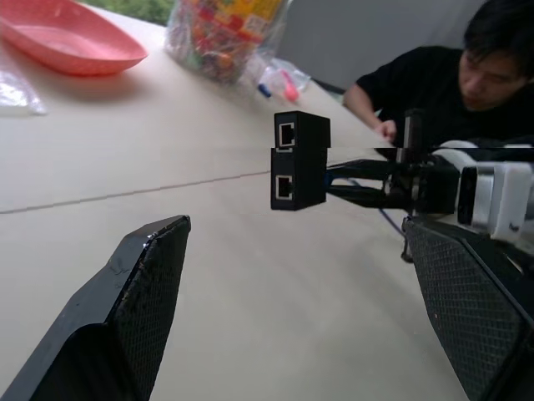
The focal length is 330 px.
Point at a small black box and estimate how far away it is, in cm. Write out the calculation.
Pixel: (297, 129)
Opposite edges: (302, 112), (302, 147)
Size in pixels = 147 - 112 = 35 px
Physical size: about 2.0 cm
Distance = focal length * physical size / size in pixels = 330 * 2.0 / 35 = 18.9 cm
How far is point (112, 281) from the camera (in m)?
0.064
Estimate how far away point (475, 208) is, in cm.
21.1
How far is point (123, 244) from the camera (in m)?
0.075
